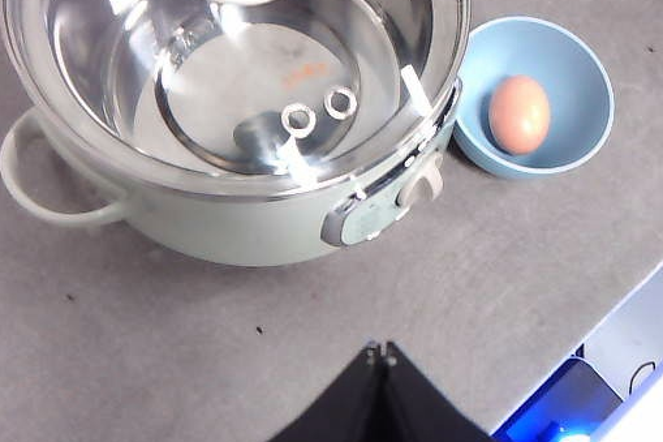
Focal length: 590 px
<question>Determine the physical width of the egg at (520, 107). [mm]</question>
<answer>43 mm.</answer>
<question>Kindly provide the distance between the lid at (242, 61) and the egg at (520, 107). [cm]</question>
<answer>20 cm.</answer>
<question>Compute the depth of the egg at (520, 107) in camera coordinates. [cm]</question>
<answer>42 cm.</answer>
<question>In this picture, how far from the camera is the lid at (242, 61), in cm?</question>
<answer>41 cm.</answer>
